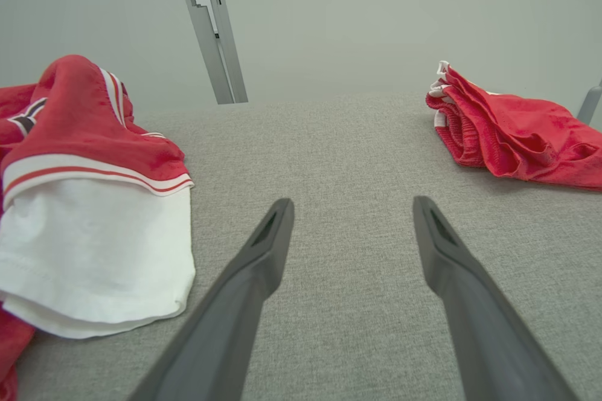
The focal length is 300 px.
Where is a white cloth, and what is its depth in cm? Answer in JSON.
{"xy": [85, 267], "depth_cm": 17.0}
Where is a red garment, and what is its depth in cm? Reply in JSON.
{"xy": [517, 136], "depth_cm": 24.2}
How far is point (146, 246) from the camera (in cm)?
21.3
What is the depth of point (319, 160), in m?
0.296
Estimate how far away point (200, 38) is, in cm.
65.7
